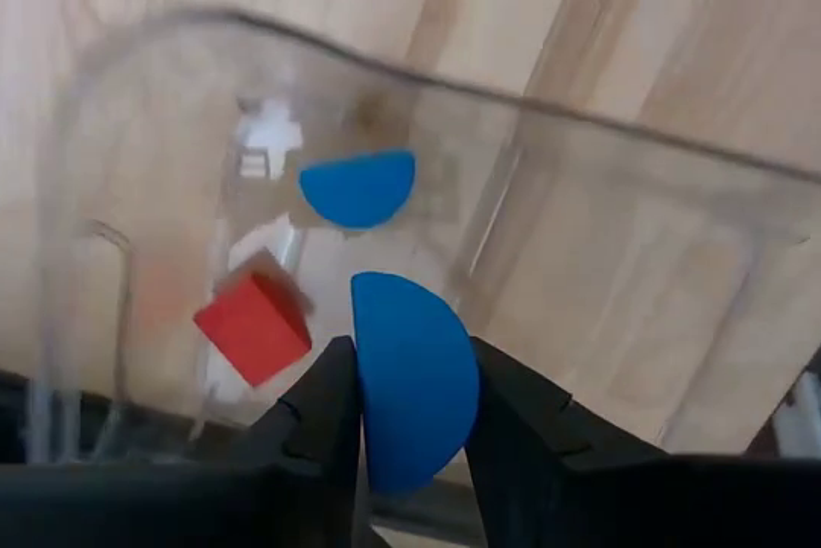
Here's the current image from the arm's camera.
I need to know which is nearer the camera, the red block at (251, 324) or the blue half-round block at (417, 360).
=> the blue half-round block
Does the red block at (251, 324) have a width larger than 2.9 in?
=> no
